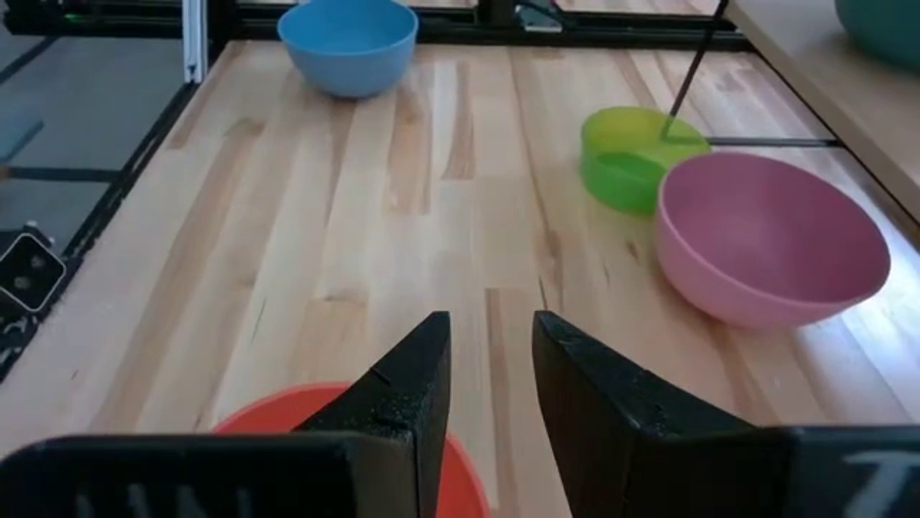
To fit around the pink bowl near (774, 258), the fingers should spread 145 millimeters.
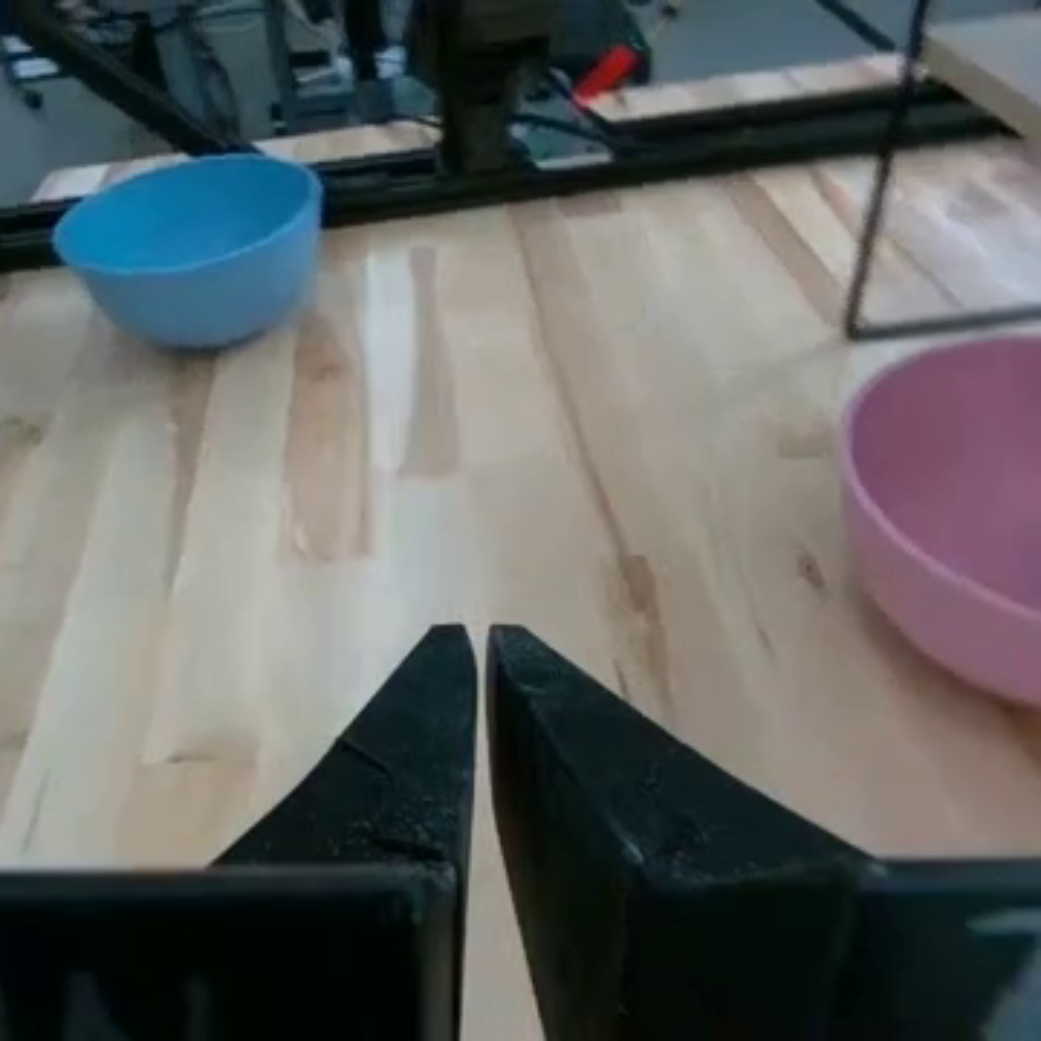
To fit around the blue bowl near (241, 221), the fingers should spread 128 millimeters.
